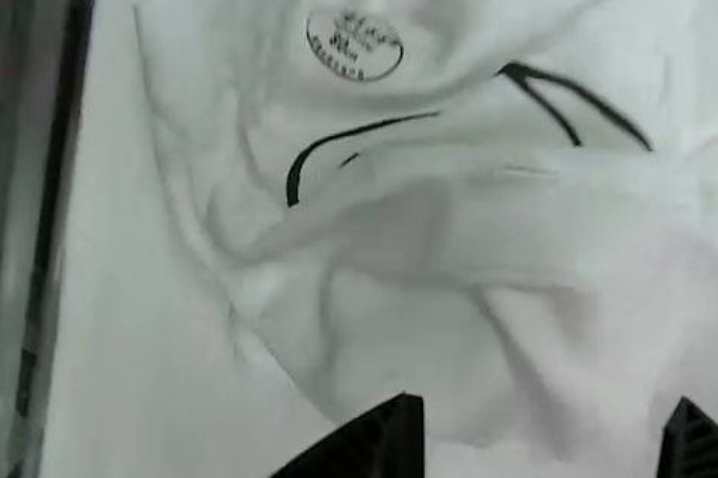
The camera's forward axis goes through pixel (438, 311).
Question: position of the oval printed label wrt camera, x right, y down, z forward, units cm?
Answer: -2.3, -7.3, 18.7

